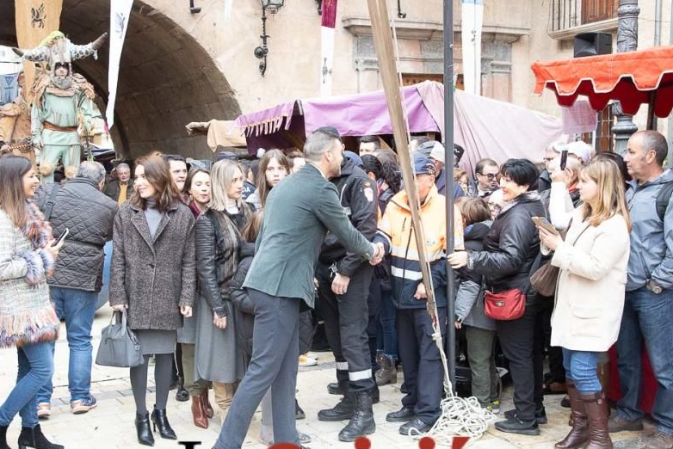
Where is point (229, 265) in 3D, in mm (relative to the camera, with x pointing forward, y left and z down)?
(5314, 718, 274)

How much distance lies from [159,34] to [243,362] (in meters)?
9.31

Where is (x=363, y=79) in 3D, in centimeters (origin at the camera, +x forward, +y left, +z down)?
(1406, -47, -254)

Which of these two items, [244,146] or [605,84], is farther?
[244,146]

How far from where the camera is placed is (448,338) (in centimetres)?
542

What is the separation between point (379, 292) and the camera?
629 centimetres

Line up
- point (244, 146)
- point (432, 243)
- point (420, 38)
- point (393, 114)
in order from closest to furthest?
1. point (393, 114)
2. point (432, 243)
3. point (244, 146)
4. point (420, 38)

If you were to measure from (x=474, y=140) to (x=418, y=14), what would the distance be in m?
5.99

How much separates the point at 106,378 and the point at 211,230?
99.7 inches

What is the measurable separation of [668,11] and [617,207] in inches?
431

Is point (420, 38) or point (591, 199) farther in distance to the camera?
point (420, 38)

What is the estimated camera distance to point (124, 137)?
18.9 m

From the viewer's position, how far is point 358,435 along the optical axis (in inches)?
207

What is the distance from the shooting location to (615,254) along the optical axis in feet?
15.3

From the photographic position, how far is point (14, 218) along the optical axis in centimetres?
472

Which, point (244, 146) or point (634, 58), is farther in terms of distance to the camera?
point (244, 146)

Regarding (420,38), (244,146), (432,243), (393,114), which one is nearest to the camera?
(393,114)

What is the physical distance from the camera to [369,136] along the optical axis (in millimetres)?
8731

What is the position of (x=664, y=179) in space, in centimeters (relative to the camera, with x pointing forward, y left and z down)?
(506, -205, -28)

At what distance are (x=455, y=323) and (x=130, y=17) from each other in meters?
9.57

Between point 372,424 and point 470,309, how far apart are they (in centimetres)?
104

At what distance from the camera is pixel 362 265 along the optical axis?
5.27 m

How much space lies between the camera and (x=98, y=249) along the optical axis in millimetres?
5954
